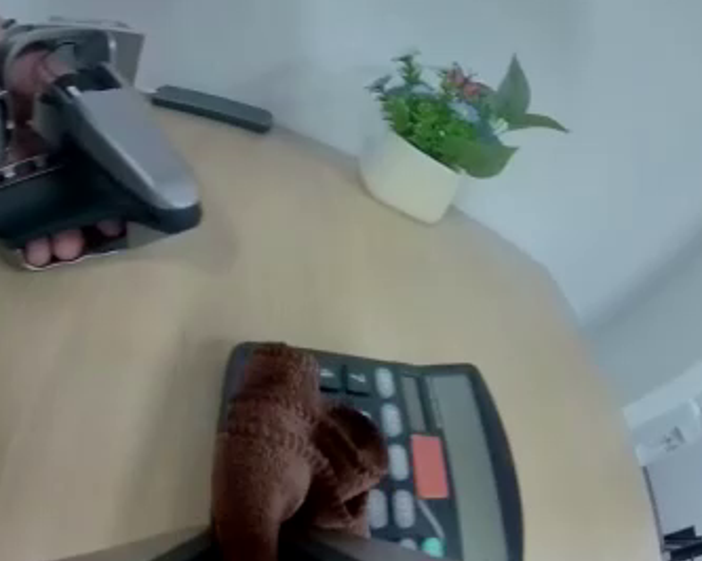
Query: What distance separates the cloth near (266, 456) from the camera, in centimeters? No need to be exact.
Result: around 8 centimeters
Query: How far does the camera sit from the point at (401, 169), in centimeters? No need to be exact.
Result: around 40 centimeters
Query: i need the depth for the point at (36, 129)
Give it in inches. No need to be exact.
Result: around 5 inches
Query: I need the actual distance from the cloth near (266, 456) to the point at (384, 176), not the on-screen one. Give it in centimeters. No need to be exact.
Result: around 38 centimeters
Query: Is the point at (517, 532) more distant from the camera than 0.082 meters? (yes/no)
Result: yes
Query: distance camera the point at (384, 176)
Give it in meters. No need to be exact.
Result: around 0.41 meters
